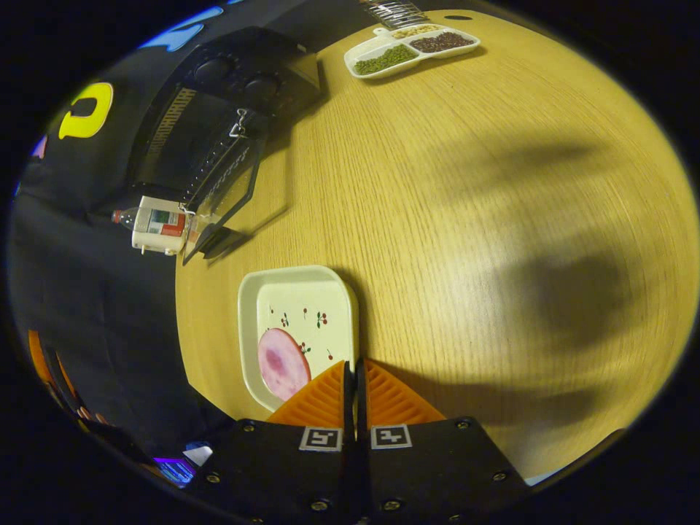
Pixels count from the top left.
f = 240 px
- Find the distance between the point at (360, 118) and the point at (270, 352). Answer in centimetres. Roughly is fine. Say it as you would aloud.
- Twenty-six centimetres
- How far back from the lens is the point at (427, 123)? Answer in centimetres. Roughly is fine. Say it as you would aloud.
- Thirteen centimetres
- Is the camera more than 39 centimetres away from the point at (358, 152)? Answer yes or no.
- No
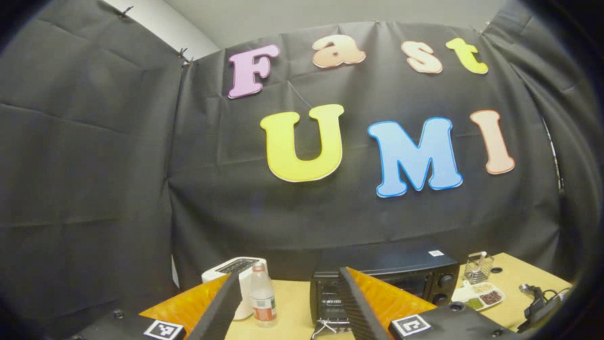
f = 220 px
- Find the distance between the point at (467, 152) and the point at (184, 173). Answer in centimetres. Roughly is fine. Say it as you would aloud.
- One hundred twenty-eight centimetres
- How far back from the lens is the point at (467, 152)? Answer in centimetres. Roughly is fine. Say it as you would aloud.
- Sixty-nine centimetres
- Is the camera more than 130 centimetres away from the point at (408, 85)? Answer yes or no.
- No
